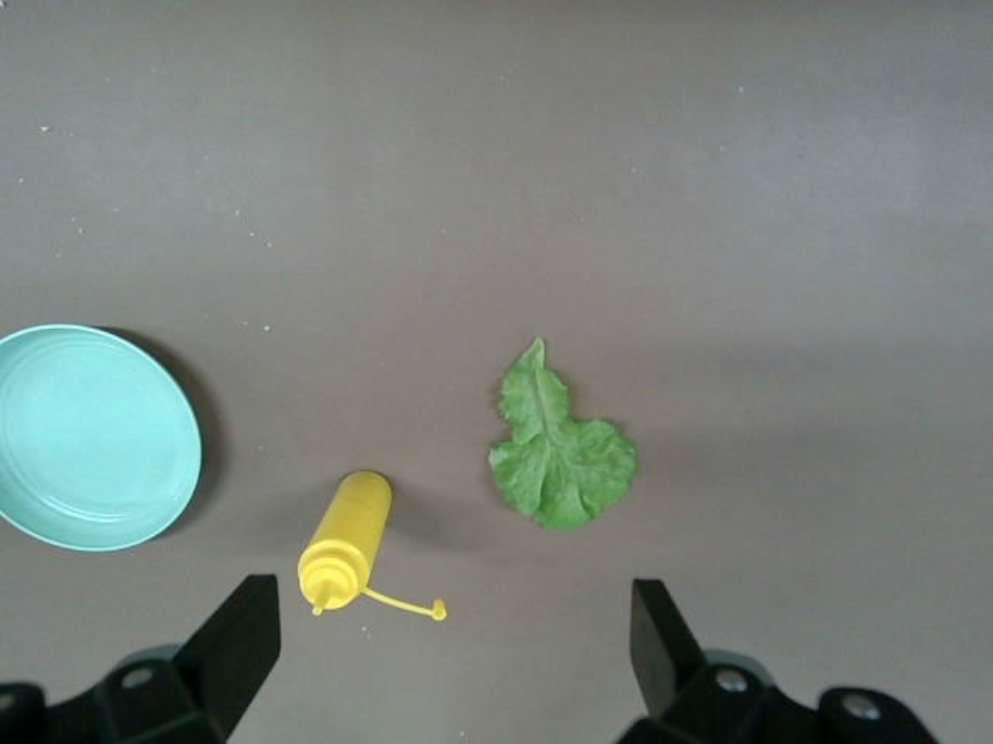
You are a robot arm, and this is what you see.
1. Which way, right or left, would the yellow squeeze bottle at (335, 561) travel in the picture if someone kicked it straight at the green lettuce leaf?
right
2. To move the yellow squeeze bottle at (335, 561) onto the spot of the green lettuce leaf by the shortest path, which way does it go in the image, right or left?
right
